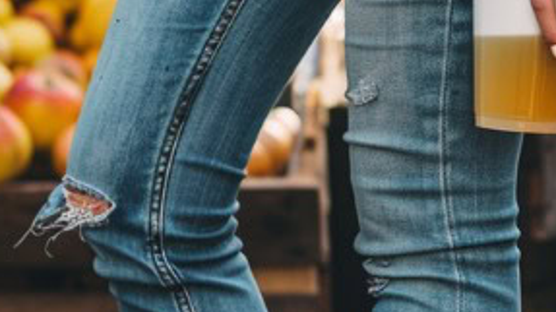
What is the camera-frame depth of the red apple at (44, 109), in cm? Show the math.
Edges: (81, 87), (31, 140)
Real size parallel to the image plane ≈ 14.7 cm
Size in the image = √((81 - 31)² + (140 - 87)²) = 73 px
Focal length ≈ 1750 px
Distance from the camera = focal length × real size / size in the image = 1750 × 14.7 / 73 = 352.4 cm
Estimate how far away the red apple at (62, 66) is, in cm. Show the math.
Edges: (35, 64), (86, 84)
Real size parallel to the image plane ≈ 11.9 cm
Size in the image = √((86 - 35)² + (84 - 64)²) = 55 px
Distance from the camera = focal length × real size / size in the image = 1750 × 11.9 / 55 = 378.6 cm
